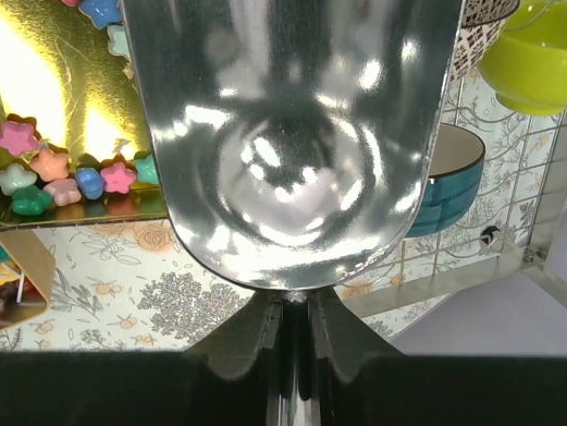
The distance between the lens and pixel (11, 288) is 0.337 m.
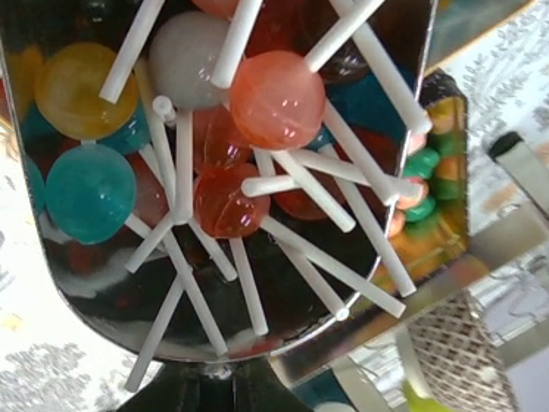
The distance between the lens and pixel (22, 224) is 0.278 m.
